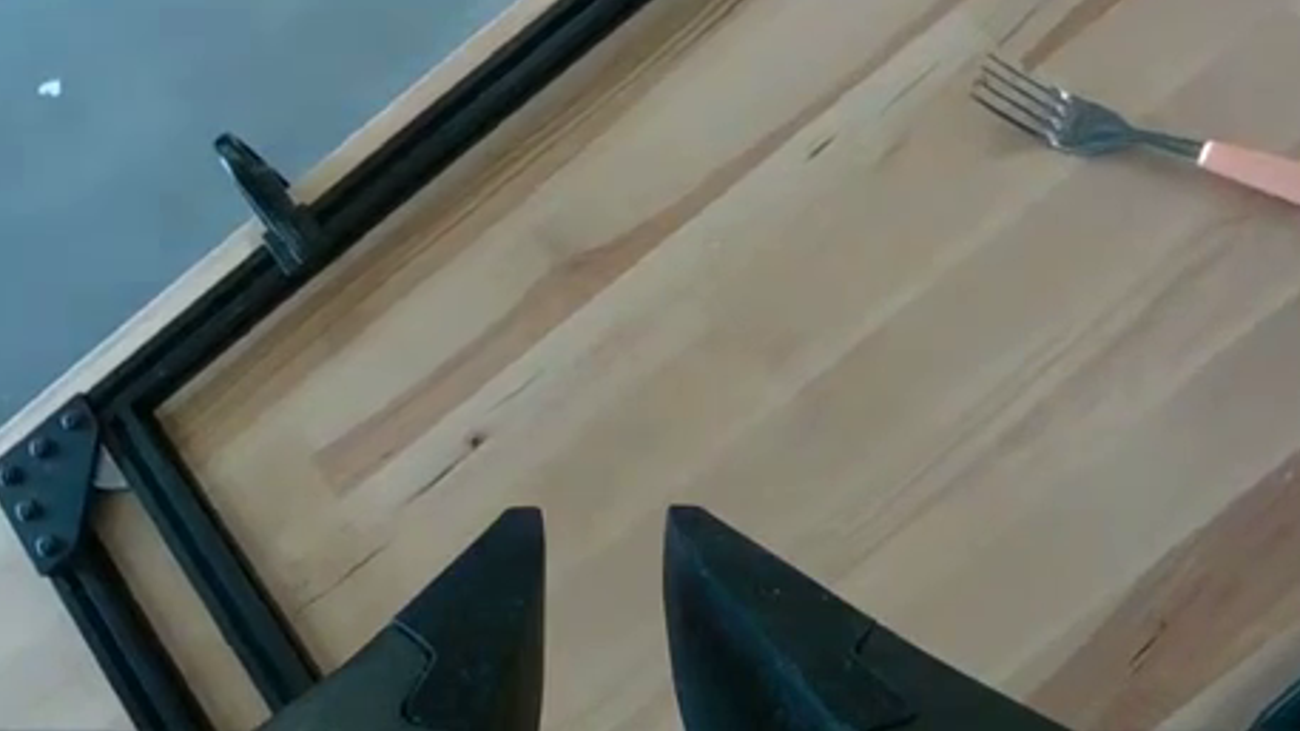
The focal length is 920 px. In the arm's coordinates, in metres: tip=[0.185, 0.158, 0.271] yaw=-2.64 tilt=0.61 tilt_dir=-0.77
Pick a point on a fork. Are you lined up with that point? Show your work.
Fork: at (1076, 126)
Spot straight below the gripper: (696, 597)
Offset right in the picture ≈ 0.167 m
Offset up in the picture ≈ 0.194 m
Picture right, in the arm's axes = (cos(yaw), sin(yaw)) = (cos(-2.64), sin(-2.64)) = (-0.877, -0.481)
Picture up, in the arm's axes = (-sin(yaw), cos(yaw)) = (0.481, -0.877)
Move = offset right × picture right + offset up × picture up = 0.167 × (-0.877, -0.481) + 0.194 × (0.481, -0.877) = (-0.053, -0.250) m
New position = tip + move = (0.185, 0.158) + (-0.053, -0.250) = (0.132, -0.092) m
Length of the move = √((-0.053)² + (-0.250)²) = 0.256 m
Lined up (within 0.02 m)? 0.256 ≥ 0.02, so no
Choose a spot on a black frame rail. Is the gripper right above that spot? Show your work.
Black frame rail: at (41, 479)
Spot straight below the gripper: (696, 597)
Offset right in the picture ≈ -0.295 m
Offset up in the picture ≈ 0.053 m
Picture right, in the arm's axes = (cos(yaw), sin(yaw)) = (cos(-2.64), sin(-2.64)) = (-0.877, -0.481)
Picture up, in the arm's axes = (-sin(yaw), cos(yaw)) = (0.481, -0.877)
Move = offset right × picture right + offset up × picture up = -0.295 × (-0.877, -0.481) + 0.053 × (0.481, -0.877) = (0.284, 0.095) m
New position = tip + move = (0.185, 0.158) + (0.284, 0.095) = (0.469, 0.253) m
Length of the move = √(0.284² + 0.095²) = 0.299 m
Lined up (within 0.02 m)? 0.299 ≥ 0.02, so no
